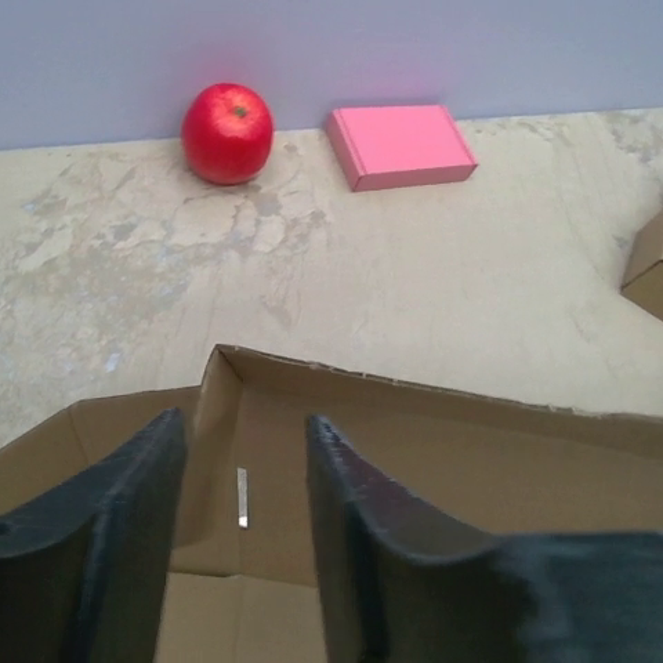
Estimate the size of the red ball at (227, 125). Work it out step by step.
True span ≈ 7.8 cm
Edges: (227, 83), (227, 184)
Span in the image = 184 - 83 = 101 px
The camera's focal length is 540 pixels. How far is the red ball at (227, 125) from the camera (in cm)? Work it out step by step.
Distance = focal length · true span / span in the image = 540 · 7.8 / 101 = 41.7 cm
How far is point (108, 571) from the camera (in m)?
0.071
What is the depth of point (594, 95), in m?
0.615
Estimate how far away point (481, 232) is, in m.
0.514
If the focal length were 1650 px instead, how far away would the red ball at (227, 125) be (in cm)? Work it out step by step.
Distance = focal length · true span / span in the image = 1650 · 7.8 / 101 = 127.4 cm
